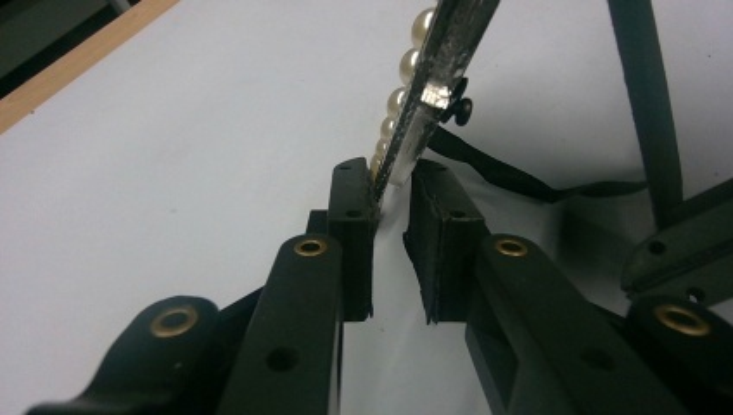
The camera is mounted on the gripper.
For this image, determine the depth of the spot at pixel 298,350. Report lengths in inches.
2.0in.

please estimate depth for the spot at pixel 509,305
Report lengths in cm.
Somewhere near 6.3cm.

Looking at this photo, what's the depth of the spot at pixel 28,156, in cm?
23.0cm from the camera.

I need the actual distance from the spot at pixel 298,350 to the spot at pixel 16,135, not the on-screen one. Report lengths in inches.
Straight line: 11.9in.

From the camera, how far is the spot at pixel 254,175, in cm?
18.8cm, roughly.

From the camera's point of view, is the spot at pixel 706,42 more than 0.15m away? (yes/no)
Yes

